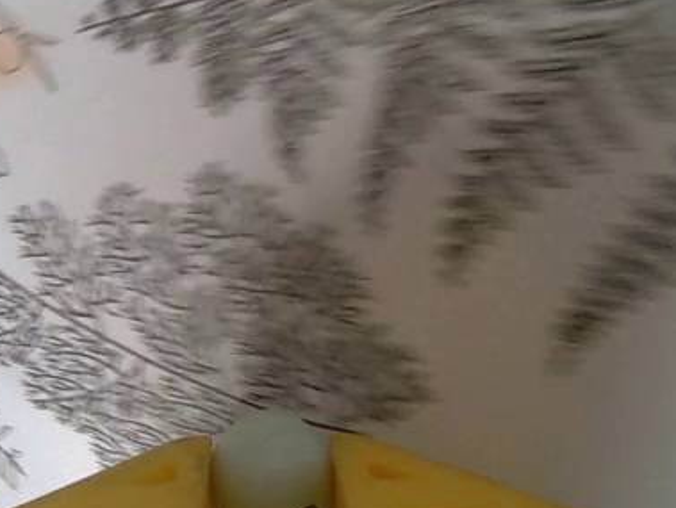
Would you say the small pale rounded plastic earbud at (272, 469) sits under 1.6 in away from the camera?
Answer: no
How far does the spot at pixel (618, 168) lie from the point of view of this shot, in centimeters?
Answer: ~8.9 cm
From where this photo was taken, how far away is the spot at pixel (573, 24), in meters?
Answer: ~0.086 m
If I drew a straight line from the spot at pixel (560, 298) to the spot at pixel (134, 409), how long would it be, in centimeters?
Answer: ~6.8 cm
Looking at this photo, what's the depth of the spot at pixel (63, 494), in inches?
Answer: ~2.9 in
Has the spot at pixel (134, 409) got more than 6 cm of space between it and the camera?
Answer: yes
